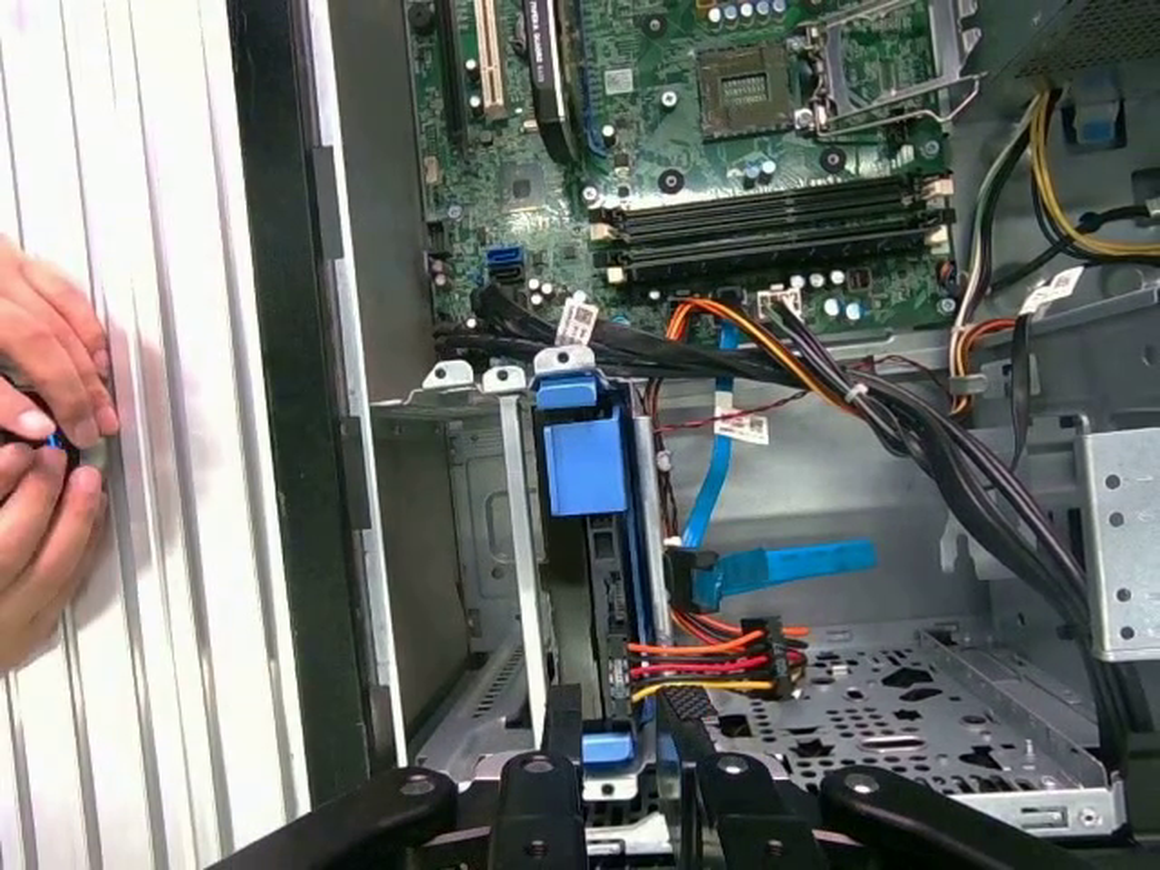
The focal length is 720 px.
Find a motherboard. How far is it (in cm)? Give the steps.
Position in the image: (635, 154)
Endpoints: (423, 166), (947, 166)
Apparent size = 947 - 423 = 524 px
True size ~ 24.5 cm
Distance from the camera = focal length * true size / apparent size = 720 * 24.5 / 524 = 33.7 cm
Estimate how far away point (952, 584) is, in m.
0.343
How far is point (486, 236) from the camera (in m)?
0.347
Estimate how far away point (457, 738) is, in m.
0.238
